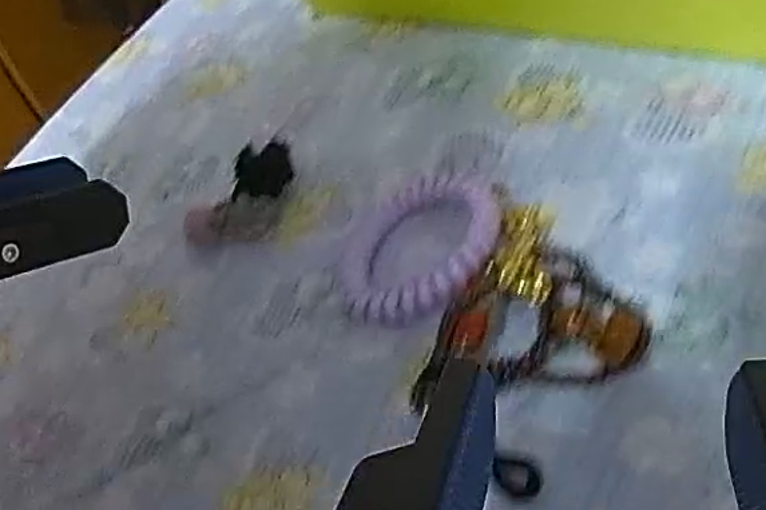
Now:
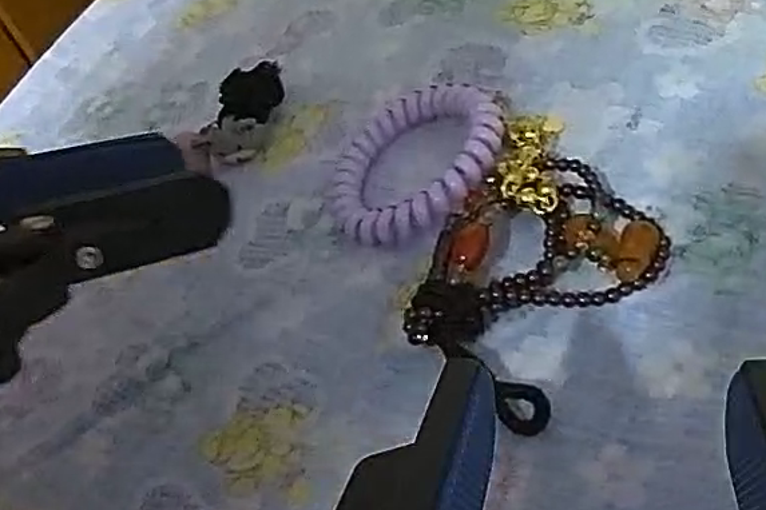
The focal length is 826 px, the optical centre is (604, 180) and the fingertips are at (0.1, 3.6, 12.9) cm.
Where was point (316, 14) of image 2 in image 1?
[322, 94]
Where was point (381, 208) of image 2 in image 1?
[388, 289]
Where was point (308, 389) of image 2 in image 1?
[321, 452]
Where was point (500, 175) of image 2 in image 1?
[497, 263]
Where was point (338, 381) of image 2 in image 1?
[349, 446]
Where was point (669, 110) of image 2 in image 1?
[651, 205]
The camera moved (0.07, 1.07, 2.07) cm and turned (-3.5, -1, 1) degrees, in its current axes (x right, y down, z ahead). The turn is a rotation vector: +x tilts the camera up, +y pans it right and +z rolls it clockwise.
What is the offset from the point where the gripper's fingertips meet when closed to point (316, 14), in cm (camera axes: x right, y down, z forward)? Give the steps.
In image 1: (322, 94)
Lens distortion: too large to triangulate
Depth by eye: about 28.8 cm
Right of the camera: about -10.7 cm
Down from the camera: about -6.2 cm
Offset = (right, down, depth) - fingertips = (-10.7, -6.2, 28.8) - (0.1, 3.6, 12.9) = (-10.8, -9.8, 15.9) cm
Is that point where the fingertips would close? no
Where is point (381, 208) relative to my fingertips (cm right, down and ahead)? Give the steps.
In image 1: (388, 289)
Lens distortion: too large to triangulate
Depth by eye: about 20.7 cm
Right of the camera = (x - centre x) * depth / focal length = (381 - 604) * 20.7 / 826 = -5.6 cm
Down from the camera = (y - centre y) * depth / focal length = (208 - 180) * 20.7 / 826 = 0.7 cm
Offset = (right, down, depth) - fingertips = (-5.6, 0.7, 20.7) - (0.1, 3.6, 12.9) = (-5.7, -2.9, 7.8) cm
Is that point where the fingertips would close? no
